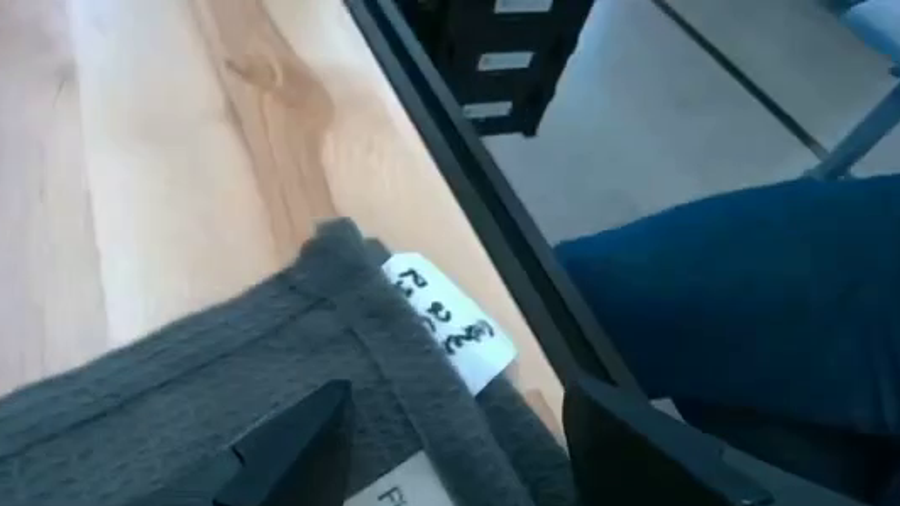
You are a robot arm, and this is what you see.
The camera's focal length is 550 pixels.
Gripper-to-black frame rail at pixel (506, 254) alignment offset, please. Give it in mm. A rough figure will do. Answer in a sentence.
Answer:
Correction is 15 mm right and 21 mm up.
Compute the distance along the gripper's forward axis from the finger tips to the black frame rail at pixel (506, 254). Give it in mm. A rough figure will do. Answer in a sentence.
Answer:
I'd say 41 mm.
